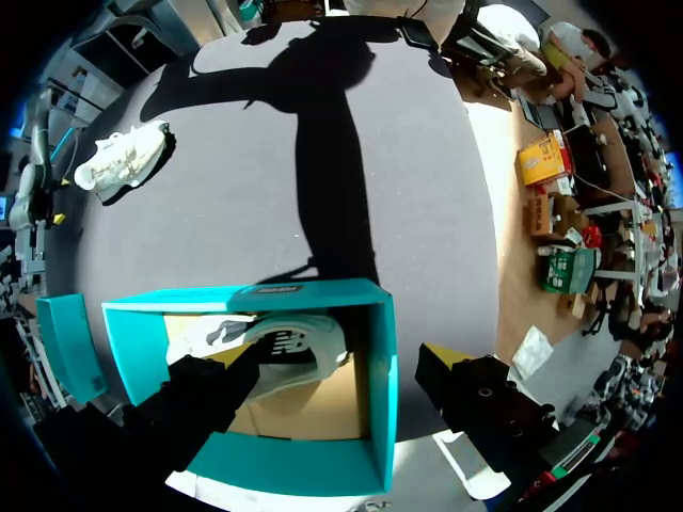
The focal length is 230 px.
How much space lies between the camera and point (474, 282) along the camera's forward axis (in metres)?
0.319

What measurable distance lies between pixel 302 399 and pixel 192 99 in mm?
616

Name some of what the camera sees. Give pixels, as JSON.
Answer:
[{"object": "shoebox wall", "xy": [381, 364]}]

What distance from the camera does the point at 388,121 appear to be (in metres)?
0.313

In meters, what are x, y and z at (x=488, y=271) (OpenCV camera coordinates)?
(0.249, 0.017, 0.319)

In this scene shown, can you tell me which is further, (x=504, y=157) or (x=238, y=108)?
(x=504, y=157)

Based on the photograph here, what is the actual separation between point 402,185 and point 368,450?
0.437 m

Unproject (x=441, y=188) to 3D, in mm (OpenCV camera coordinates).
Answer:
(159, -115, 316)

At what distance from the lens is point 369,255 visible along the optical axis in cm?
31.6

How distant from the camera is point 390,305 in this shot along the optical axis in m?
0.176

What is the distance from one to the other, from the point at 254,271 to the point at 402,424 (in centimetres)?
37.0

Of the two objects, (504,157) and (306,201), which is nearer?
(306,201)

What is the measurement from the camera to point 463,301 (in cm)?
31.9

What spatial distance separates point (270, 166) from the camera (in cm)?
31.2

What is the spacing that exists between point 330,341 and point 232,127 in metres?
0.372

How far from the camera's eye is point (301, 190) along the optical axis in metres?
0.314

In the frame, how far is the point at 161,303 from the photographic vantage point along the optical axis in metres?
0.172
